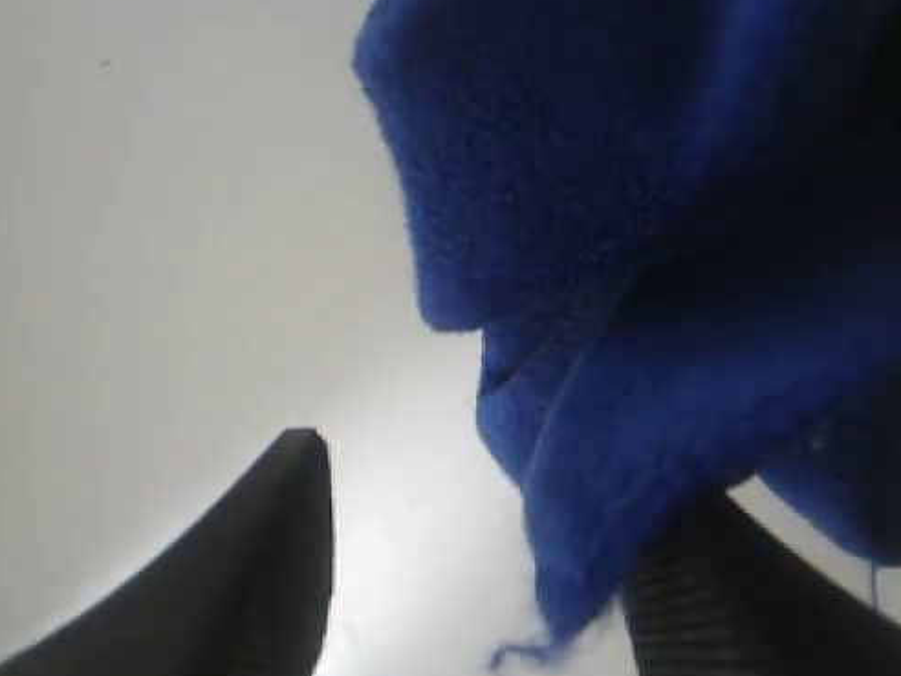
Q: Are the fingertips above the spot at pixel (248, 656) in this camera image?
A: yes
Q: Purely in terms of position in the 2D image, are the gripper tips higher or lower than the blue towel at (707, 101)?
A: lower
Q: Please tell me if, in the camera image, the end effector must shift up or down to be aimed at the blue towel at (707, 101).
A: up
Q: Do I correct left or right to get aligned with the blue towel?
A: right
